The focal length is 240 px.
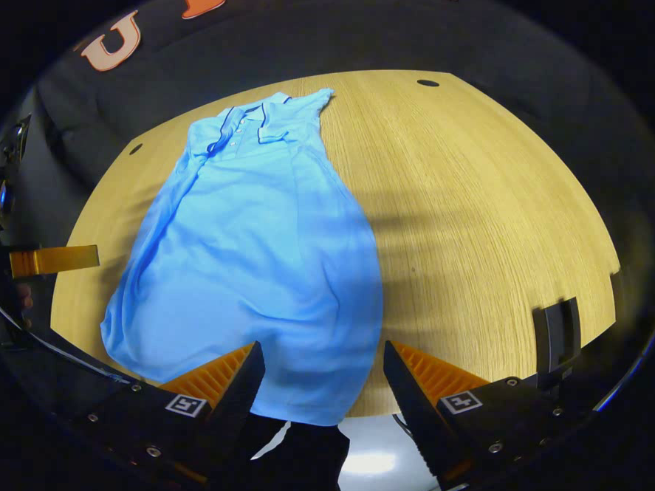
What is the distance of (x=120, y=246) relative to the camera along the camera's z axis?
25.9 centimetres

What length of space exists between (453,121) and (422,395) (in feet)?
1.299

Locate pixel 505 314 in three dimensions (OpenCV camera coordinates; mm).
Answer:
(152, 66, 151)

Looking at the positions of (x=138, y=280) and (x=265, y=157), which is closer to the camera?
(x=138, y=280)

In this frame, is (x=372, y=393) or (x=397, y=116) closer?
(x=372, y=393)

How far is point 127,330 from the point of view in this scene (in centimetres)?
17.5

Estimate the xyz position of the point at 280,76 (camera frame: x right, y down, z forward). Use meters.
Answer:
(-0.121, -0.519, 0.473)

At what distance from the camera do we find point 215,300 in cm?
18.8

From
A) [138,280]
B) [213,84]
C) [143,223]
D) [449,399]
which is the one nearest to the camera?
[449,399]

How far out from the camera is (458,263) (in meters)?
0.182

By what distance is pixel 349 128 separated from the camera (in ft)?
0.987

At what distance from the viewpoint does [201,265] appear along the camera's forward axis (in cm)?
20.8

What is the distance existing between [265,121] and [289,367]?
15.64 inches

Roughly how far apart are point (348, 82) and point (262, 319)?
0.556 meters

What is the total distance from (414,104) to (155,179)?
19.28 inches

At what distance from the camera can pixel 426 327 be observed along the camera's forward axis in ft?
0.530

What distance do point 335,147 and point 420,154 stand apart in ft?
0.354

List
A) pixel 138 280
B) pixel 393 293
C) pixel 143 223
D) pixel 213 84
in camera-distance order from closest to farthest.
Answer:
pixel 393 293 → pixel 138 280 → pixel 143 223 → pixel 213 84

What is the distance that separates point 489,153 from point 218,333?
0.391 metres

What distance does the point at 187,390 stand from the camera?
75 mm

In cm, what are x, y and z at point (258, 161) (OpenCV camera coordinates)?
(-8.9, -12.5, 28.1)

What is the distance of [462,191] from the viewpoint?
0.712 feet

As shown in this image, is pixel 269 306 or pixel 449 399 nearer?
pixel 449 399
